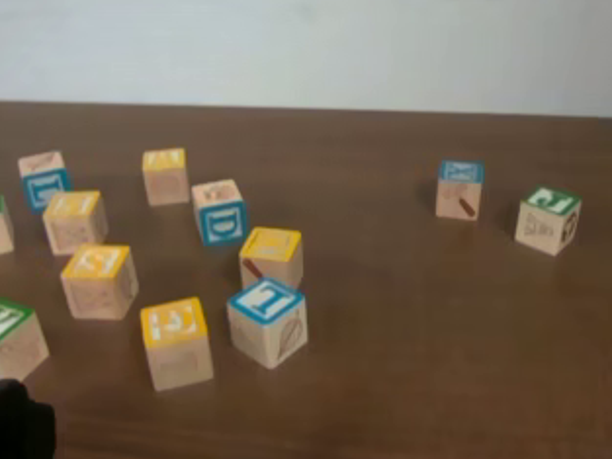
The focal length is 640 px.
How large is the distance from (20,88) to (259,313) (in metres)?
0.47

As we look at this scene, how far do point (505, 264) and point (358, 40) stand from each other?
0.29 metres

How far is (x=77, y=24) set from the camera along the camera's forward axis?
622mm

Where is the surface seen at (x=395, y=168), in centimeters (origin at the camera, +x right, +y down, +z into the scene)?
(7.6, -5.1, 52.8)

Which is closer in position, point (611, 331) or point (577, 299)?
point (611, 331)

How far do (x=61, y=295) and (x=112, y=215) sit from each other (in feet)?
0.31

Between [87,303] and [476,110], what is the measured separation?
419 mm

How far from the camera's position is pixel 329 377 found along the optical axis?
0.34 metres

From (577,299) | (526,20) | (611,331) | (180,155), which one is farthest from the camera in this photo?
(526,20)

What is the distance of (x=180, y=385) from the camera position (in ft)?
1.10

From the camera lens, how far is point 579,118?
60.9 cm

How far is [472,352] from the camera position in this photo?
0.35 m

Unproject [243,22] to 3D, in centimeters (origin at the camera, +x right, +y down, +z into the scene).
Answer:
(-6.0, -19.9, 60.1)

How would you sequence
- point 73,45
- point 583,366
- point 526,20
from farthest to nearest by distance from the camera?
1. point 73,45
2. point 526,20
3. point 583,366

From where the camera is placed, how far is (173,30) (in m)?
0.61

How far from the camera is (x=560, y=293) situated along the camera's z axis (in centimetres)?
38.6

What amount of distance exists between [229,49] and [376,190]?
228mm

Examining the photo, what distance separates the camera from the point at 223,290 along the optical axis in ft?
1.31

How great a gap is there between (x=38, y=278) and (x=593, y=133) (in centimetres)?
48.5

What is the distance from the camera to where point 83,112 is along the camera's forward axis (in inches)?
25.45

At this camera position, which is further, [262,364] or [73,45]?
[73,45]

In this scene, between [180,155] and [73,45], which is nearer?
[180,155]

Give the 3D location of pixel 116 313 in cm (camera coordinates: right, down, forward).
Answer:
(-10.9, 4.8, 37.8)
